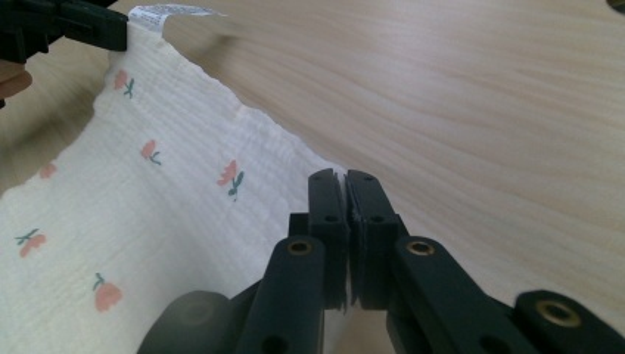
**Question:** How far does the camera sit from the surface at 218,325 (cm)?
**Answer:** ~5.4 centimetres

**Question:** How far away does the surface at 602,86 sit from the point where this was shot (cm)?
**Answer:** ~16.6 centimetres

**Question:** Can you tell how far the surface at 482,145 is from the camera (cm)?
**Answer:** ~16.5 centimetres

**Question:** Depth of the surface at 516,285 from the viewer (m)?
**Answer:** ~0.126 metres

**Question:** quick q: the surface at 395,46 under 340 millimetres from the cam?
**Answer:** yes

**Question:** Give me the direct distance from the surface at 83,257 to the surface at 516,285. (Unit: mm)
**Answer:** ~224 millimetres

